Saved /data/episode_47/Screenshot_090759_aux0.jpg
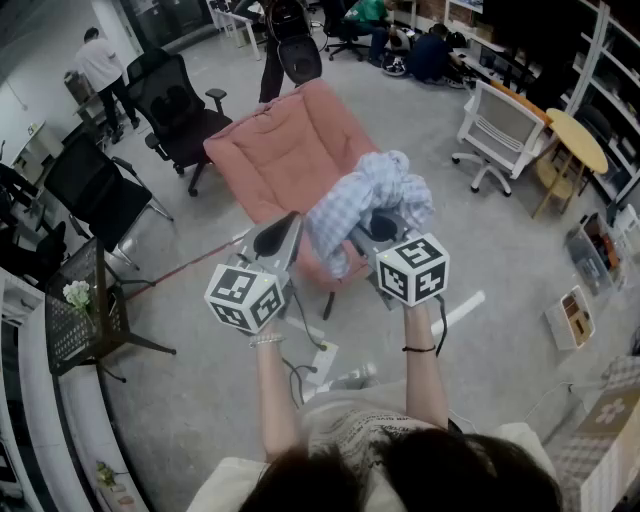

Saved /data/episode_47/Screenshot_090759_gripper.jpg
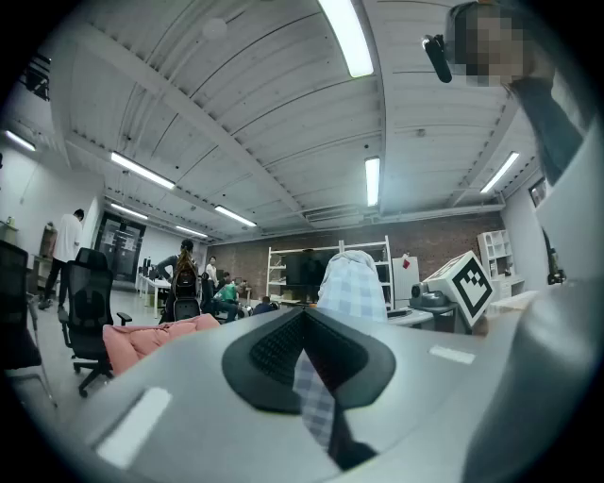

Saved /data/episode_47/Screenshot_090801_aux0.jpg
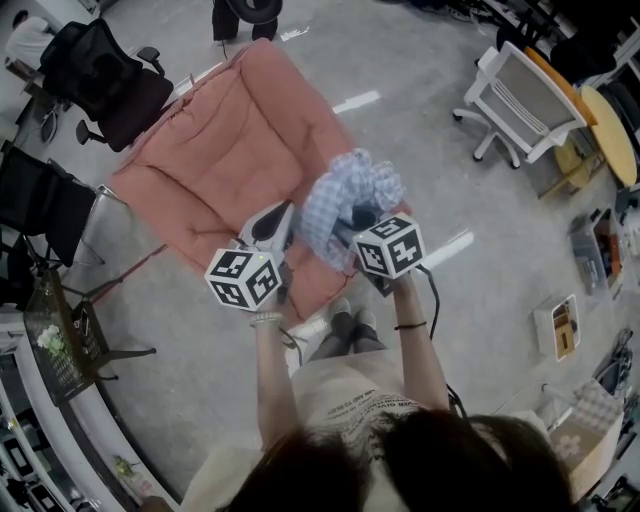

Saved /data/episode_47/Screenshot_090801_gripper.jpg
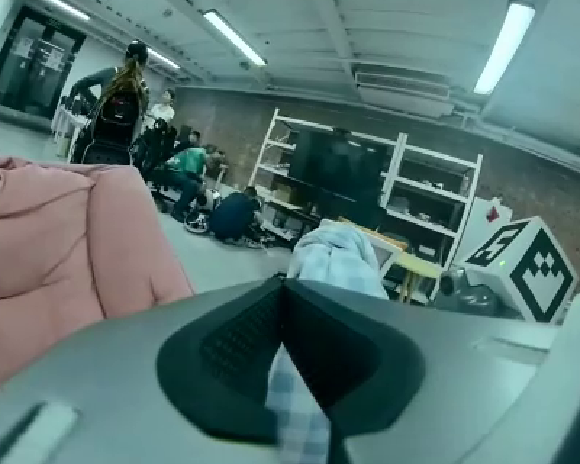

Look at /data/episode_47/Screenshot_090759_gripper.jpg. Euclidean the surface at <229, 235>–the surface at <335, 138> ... 18.0 feet
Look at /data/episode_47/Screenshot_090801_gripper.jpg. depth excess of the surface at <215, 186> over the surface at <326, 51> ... 6.6 feet
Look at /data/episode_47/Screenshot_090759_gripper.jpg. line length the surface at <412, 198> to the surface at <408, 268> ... 5.8 feet
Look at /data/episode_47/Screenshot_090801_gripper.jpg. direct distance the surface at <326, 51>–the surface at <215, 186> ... 11.4 feet
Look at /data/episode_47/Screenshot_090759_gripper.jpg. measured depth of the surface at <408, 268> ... 8.8 feet
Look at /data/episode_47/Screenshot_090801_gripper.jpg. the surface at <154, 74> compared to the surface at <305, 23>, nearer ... the surface at <305, 23>
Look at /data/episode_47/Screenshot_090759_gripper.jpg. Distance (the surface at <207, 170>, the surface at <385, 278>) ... 14.8 feet
